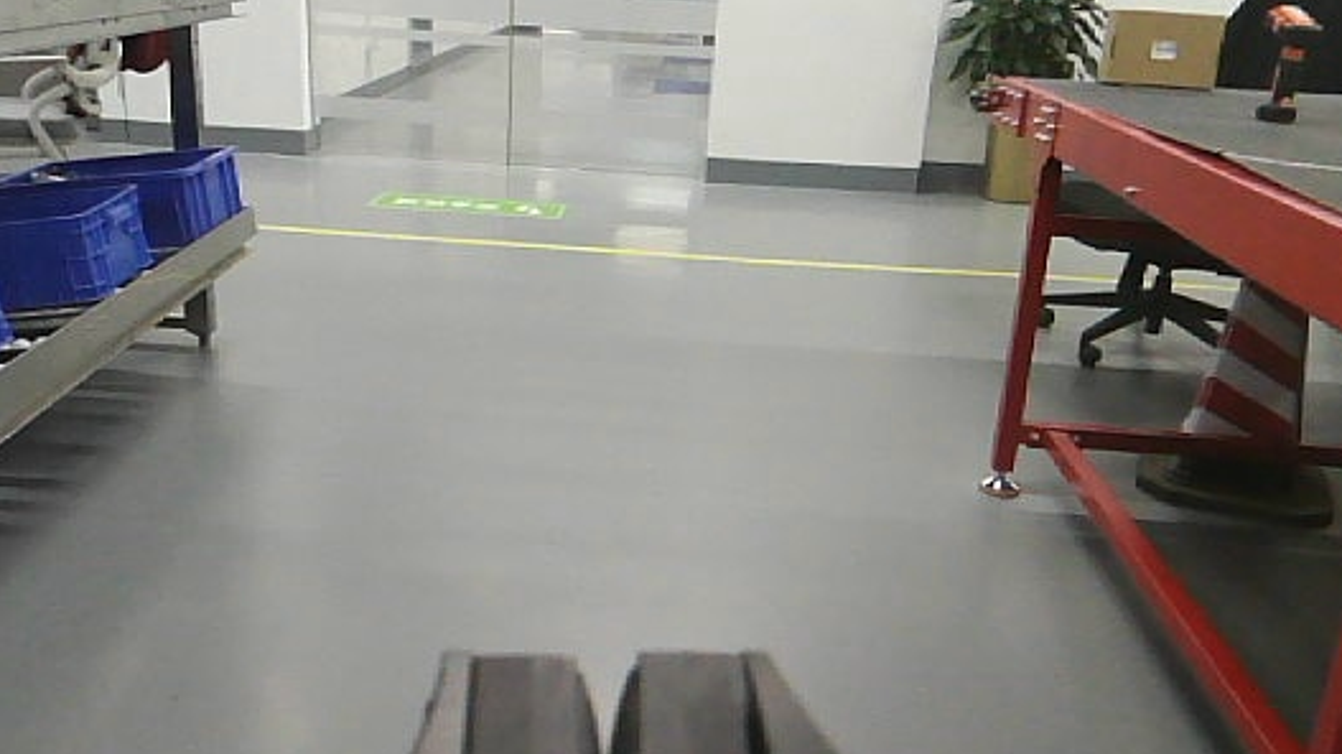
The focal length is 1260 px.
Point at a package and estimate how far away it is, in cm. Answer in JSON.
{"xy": [1152, 47], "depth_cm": 278.2}
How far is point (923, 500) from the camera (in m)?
2.55
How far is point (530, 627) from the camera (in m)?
2.03
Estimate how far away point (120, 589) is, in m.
1.86
